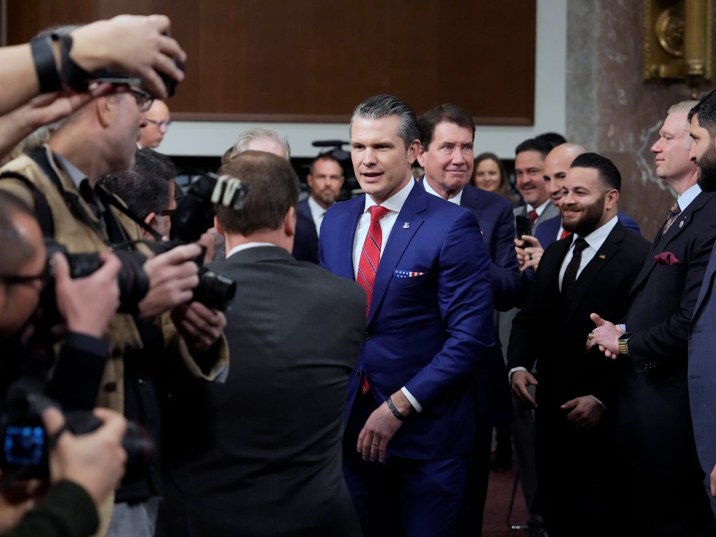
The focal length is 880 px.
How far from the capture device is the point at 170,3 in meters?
6.26

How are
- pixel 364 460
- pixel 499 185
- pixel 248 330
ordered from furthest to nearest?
pixel 499 185
pixel 364 460
pixel 248 330

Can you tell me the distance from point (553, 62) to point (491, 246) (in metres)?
3.44

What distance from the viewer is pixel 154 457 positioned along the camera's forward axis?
1.70 m

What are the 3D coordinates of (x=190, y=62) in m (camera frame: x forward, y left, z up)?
(6.34, 1.21, 1.49)

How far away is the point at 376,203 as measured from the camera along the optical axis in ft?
9.63

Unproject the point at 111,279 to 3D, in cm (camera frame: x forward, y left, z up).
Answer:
(137, 38, -2)

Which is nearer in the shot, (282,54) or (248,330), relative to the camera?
(248,330)

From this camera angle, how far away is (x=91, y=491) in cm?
116

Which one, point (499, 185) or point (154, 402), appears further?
point (499, 185)

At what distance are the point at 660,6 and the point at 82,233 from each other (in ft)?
18.2

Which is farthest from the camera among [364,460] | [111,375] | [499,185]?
[499,185]

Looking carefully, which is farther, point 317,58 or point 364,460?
point 317,58

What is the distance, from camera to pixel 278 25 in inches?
251

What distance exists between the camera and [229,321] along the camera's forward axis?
6.20ft

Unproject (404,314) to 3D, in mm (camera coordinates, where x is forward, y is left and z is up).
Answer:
(2758, -148, -144)

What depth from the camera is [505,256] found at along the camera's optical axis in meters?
3.59

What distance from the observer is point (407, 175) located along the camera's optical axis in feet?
9.64

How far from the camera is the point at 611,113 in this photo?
638 cm

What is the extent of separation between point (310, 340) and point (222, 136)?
4714 mm

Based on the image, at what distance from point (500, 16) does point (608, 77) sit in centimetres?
92

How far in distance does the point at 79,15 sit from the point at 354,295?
497 cm

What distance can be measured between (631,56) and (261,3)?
8.89 feet
